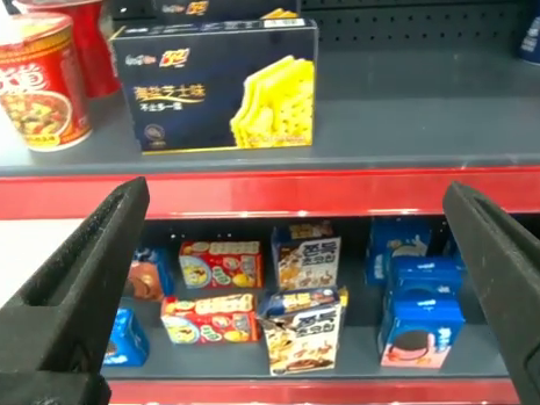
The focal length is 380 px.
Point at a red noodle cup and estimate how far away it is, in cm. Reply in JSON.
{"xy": [31, 63], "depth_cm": 31.1}
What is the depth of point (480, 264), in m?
0.100
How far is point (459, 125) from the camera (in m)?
0.368
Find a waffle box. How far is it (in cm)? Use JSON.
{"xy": [217, 77], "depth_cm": 30.6}
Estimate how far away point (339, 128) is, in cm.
37.3
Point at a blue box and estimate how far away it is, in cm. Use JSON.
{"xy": [128, 349], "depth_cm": 59.9}
